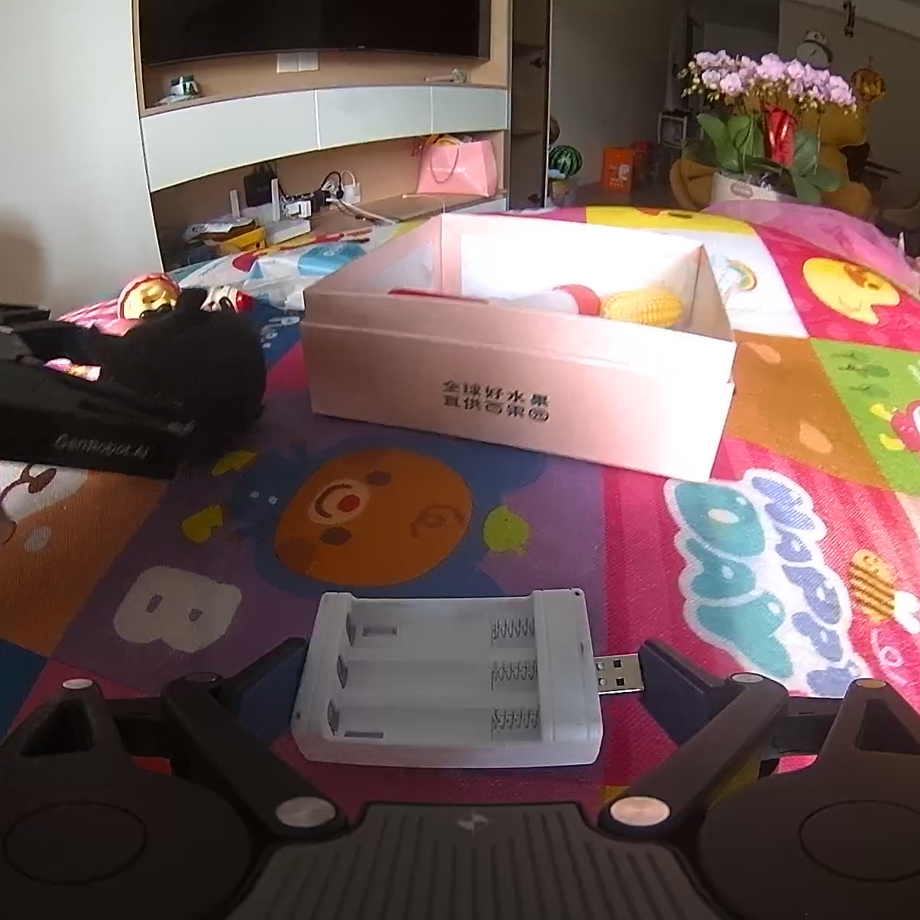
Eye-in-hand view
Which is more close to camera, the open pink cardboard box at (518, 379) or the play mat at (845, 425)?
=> the open pink cardboard box
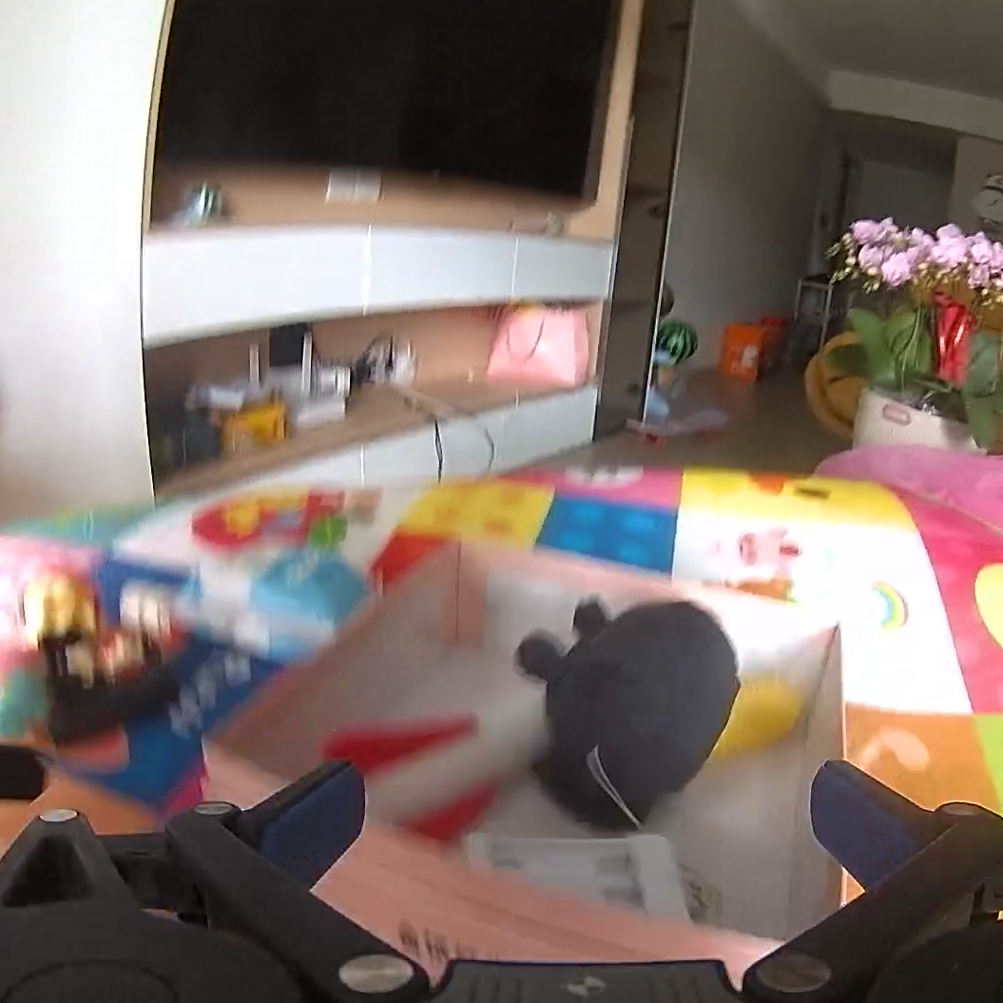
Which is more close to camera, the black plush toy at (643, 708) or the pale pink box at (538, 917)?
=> the pale pink box
